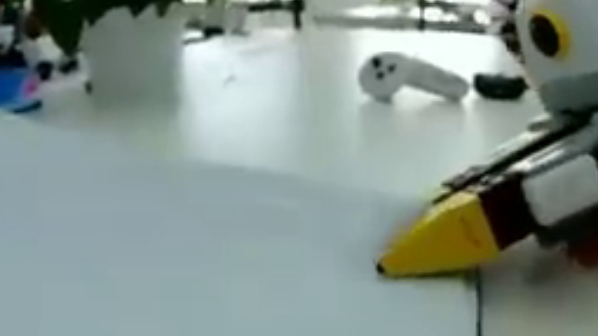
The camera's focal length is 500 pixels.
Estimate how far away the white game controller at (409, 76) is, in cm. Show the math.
Physical span ≈ 12.0 cm
Opposite edges: (359, 76), (458, 76)
Apparent span = 458 - 359 = 99 px
Distance = focal length * physical span / apparent span = 500 * 12.0 / 99 = 60.6 cm
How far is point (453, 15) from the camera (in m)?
3.269
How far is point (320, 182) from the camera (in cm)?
32.9
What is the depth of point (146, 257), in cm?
22.8
